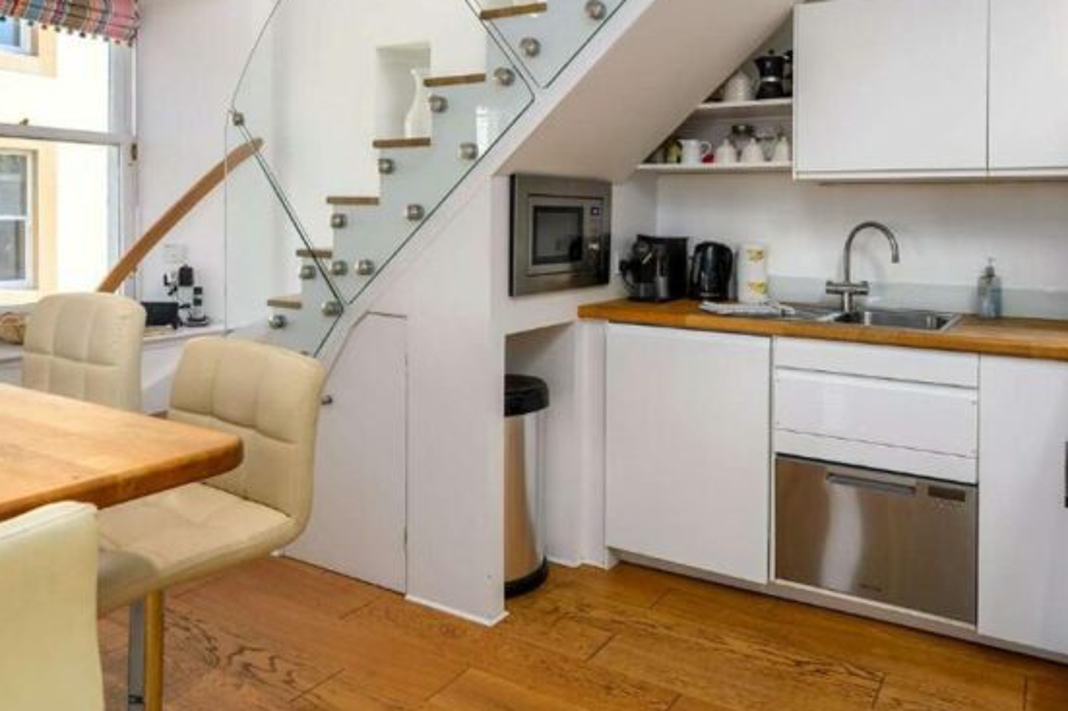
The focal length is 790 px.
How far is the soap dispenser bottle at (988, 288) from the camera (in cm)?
283.8
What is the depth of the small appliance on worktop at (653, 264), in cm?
314.3
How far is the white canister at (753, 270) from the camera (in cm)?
312.1
